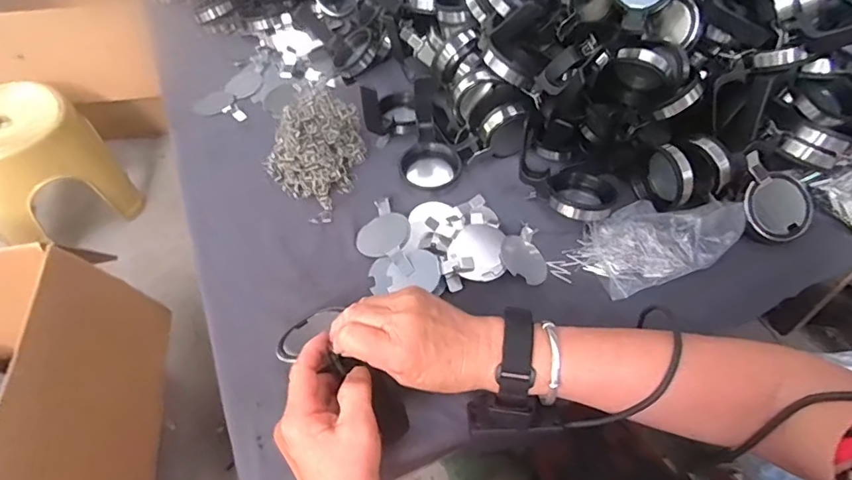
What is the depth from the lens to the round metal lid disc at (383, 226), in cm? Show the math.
Opposite edges: (388, 199), (359, 252)
Physical span parallel to the image plane ≈ 6.4 cm
Span in pixels = sqrt((388 - 359)^2 + (252 - 199)^2) = 60 px
Focal length ≈ 500 px
Depth = focal length * physical span / span in pixels = 500 * 6.4 / 60 = 53.3 cm
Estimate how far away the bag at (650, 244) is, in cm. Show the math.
Opposite edges: (582, 269), (744, 208)
Physical span parallel to the image plane ≈ 17.3 cm
Span in pixels = sqrt((744 - 582)^2 + (269 - 208)^2) = 173 px
Depth = focal length * physical span / span in pixels = 500 * 17.3 / 173 = 50.0 cm
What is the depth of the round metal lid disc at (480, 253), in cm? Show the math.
Opposite edges: (447, 253), (500, 253)
Physical span parallel to the image plane ≈ 5.3 cm
Span in pixels = 500 - 447 = 53 px
Depth = focal length * physical span / span in pixels = 500 * 5.3 / 53 = 50.0 cm
